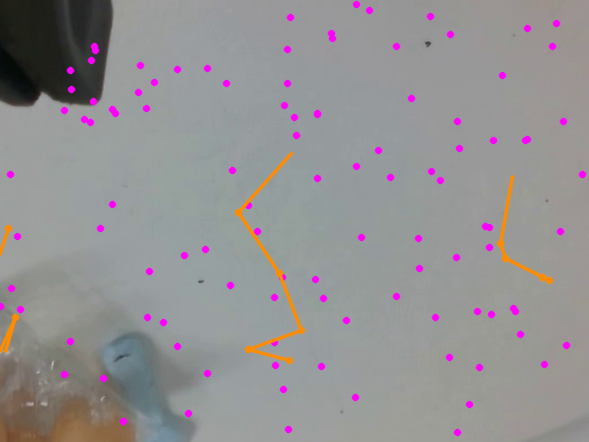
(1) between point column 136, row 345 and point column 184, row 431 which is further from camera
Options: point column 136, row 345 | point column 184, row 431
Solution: point column 184, row 431
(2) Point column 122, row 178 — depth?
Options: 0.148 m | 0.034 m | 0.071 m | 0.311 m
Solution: 0.311 m
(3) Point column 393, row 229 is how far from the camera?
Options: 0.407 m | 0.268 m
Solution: 0.407 m
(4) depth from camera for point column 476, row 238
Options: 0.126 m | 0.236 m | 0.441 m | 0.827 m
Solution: 0.441 m
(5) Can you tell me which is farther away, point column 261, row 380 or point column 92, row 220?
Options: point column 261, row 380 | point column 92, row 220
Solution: point column 261, row 380
